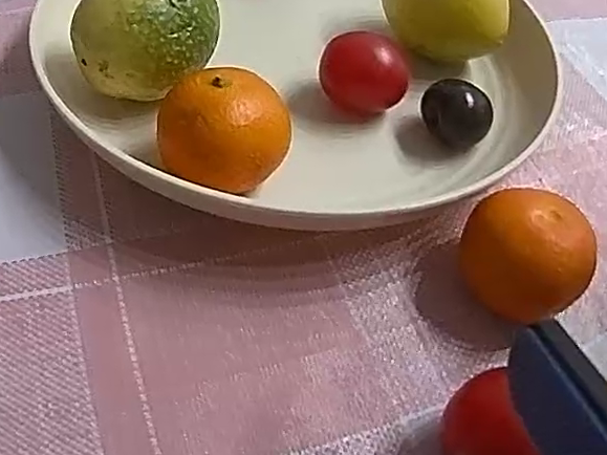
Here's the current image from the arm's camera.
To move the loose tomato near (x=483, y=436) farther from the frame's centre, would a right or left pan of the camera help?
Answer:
left
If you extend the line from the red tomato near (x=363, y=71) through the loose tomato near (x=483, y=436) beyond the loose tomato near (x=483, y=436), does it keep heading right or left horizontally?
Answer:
right
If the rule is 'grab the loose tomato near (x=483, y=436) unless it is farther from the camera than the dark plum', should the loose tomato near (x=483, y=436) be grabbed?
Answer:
yes
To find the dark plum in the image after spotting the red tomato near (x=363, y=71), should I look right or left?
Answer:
right
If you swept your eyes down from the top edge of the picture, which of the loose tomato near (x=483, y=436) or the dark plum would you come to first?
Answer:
the dark plum
